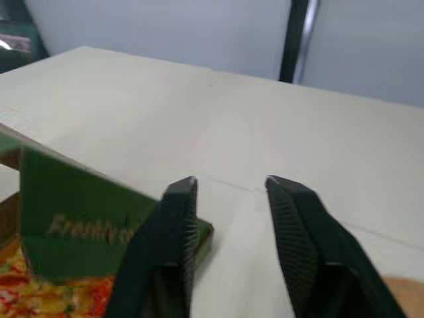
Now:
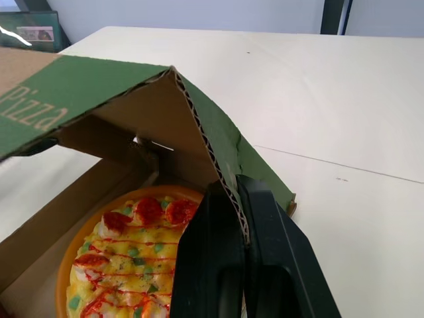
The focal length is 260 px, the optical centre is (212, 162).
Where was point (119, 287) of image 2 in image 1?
[35, 307]
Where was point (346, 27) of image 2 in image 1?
[303, 77]
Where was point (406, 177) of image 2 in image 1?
hidden
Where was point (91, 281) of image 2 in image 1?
[8, 300]
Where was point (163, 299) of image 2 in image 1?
out of view
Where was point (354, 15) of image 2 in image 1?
[311, 67]
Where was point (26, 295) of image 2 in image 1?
out of view
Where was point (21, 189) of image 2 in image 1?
out of view
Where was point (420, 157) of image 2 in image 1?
[336, 201]
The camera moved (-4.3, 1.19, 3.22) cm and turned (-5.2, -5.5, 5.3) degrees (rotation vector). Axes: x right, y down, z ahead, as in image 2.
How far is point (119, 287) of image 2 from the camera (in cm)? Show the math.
Match in image 1: (35, 307)
Lens distortion: small
With the camera's turn undone = (35, 307) rotated by (5.2, 5.5, -5.3) degrees = (88, 284)
Parallax in x = 88 − 119 = -31 px
Pixels from centre = 88 − 212 = -124 px
Depth = (focal length × move right − pixels from centre × move ahead) ÷ parallax = (260 × (-4.3) − (-124) × 3.22) ÷ (-31) = (-1118 − (-399.28)) ÷ (-31) = -718.72 ÷ (-31) = 23.2 cm
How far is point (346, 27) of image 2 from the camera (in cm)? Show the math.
Match in image 1: (303, 77)
Lens distortion: small
With the camera's turn undone = (303, 77) rotated by (5.2, 5.5, -5.3) degrees = (326, 36)
Parallax in x = 326 − 346 = -20 px
Pixels from centre = 326 − 212 = 114 px
Depth = (focal length × move right − pixels from centre × move ahead) ÷ parallax = (260 × (-4.3) − 114 × 3.22) ÷ (-20) = (-1118 − 367.08) ÷ (-20) = -1485.08 ÷ (-20) = 74.3 cm
